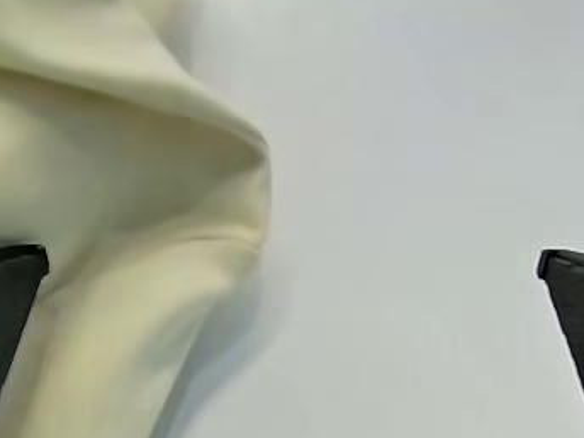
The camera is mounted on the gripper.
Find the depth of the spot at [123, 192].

Approx. 109 mm

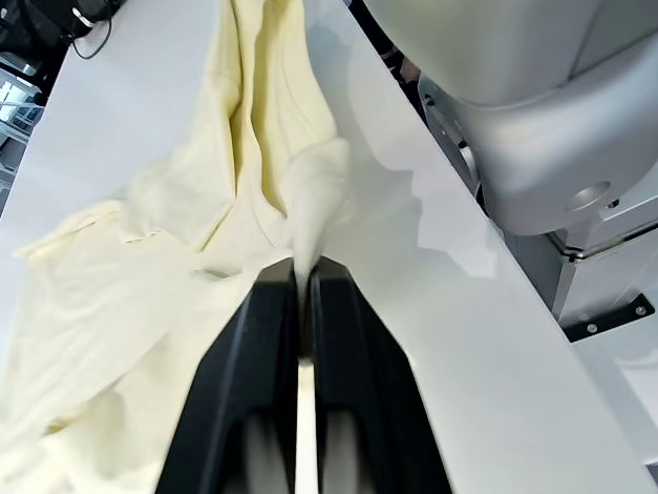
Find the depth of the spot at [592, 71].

Approx. 129 mm

